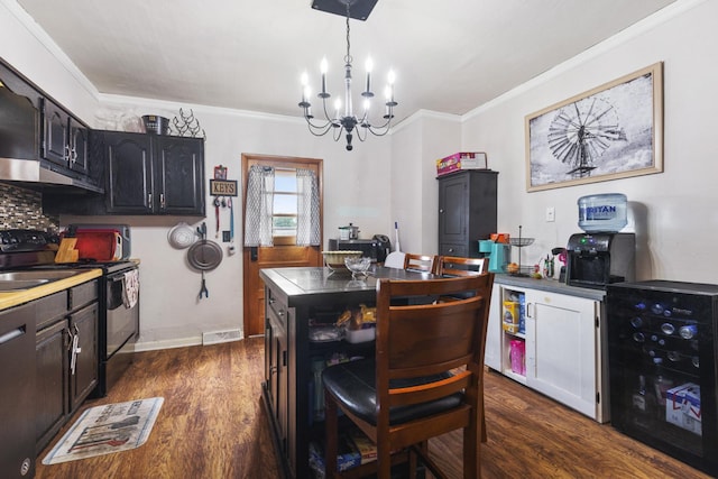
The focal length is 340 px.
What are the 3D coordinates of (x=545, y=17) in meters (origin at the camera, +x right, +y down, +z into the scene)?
(1.19, -1.41, 2.16)

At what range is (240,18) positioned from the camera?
216 cm

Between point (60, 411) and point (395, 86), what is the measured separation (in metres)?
3.33

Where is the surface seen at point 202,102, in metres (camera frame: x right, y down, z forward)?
(-1.61, -1.41, 3.50)

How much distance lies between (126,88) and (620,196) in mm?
4124

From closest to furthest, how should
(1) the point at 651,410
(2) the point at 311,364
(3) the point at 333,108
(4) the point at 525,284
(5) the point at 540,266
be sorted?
(2) the point at 311,364
(1) the point at 651,410
(4) the point at 525,284
(5) the point at 540,266
(3) the point at 333,108

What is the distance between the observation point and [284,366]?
1.55m

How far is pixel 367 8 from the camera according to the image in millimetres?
2023

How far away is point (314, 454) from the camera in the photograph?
1483mm

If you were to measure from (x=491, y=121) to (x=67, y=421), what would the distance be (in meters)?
4.08

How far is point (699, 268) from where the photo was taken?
1949mm

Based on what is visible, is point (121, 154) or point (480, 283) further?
point (121, 154)

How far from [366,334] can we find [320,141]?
3024 millimetres

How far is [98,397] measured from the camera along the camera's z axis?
2.34 metres

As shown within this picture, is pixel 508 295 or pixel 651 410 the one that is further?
pixel 508 295

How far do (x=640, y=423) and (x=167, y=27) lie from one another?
12.2ft

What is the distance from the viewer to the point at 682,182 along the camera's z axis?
2.03 m

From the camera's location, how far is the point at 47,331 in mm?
1707

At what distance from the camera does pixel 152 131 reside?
316cm

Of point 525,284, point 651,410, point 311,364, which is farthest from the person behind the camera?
point 525,284

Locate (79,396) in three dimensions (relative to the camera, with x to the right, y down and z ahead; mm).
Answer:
(-1696, 952, 2062)

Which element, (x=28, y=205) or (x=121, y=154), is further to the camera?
(x=121, y=154)

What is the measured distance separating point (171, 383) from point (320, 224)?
2.13 m
